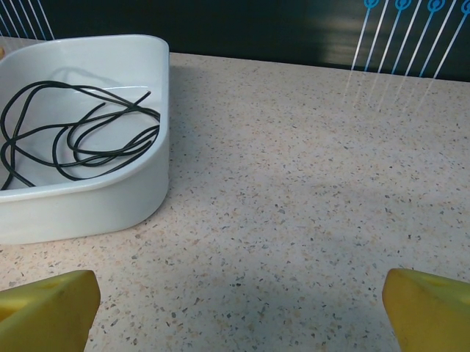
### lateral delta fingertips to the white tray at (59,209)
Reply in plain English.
The side offset from the fingertips to the white tray at (59,209) works out to 10.7 cm left.

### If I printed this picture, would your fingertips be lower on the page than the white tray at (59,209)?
Yes.

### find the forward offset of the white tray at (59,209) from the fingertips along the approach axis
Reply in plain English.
Moving straight along its axis, the tool tip reaches the level of the white tray at (59,209) after 7.6 cm.

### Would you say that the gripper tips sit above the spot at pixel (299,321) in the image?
Yes.

